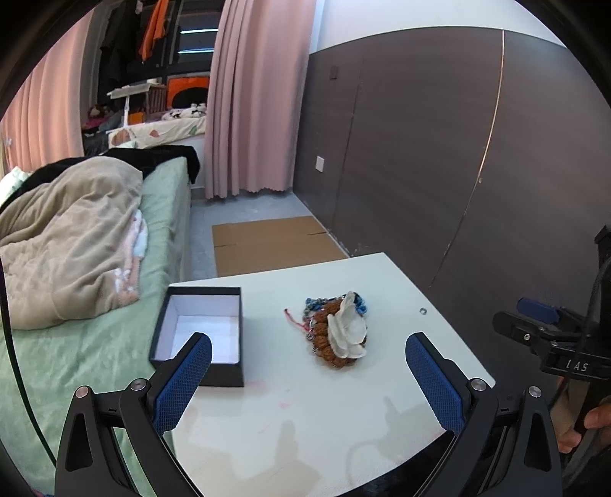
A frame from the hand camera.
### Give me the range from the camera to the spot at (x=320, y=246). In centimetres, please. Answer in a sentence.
The z-distance from the camera to the spot at (x=320, y=246) is 129.9 centimetres.

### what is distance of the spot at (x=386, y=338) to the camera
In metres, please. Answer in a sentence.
Relative to the camera, the spot at (x=386, y=338) sits at a depth of 0.329 metres.

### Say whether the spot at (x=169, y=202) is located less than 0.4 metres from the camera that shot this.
no

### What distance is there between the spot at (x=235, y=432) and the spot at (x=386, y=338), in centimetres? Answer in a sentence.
Taking depth into account, the spot at (x=235, y=432) and the spot at (x=386, y=338) are 24.6 centimetres apart.

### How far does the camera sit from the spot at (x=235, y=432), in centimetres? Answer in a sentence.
The spot at (x=235, y=432) appears at a camera distance of 19.8 centimetres.

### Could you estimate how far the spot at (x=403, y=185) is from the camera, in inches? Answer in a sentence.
In this image, the depth of the spot at (x=403, y=185) is roughly 32.4 inches.

